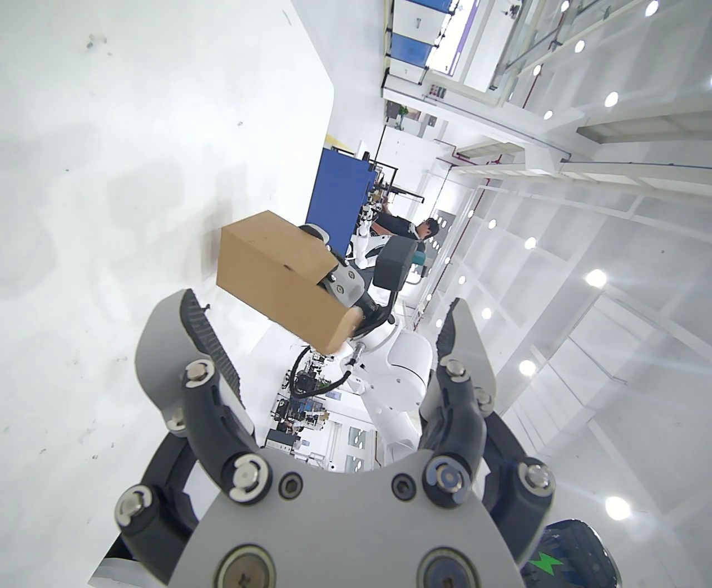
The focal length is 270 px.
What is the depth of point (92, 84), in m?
0.126
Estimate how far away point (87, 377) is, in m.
0.189
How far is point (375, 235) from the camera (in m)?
2.775
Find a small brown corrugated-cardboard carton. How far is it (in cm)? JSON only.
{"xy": [273, 266], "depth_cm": 28.7}
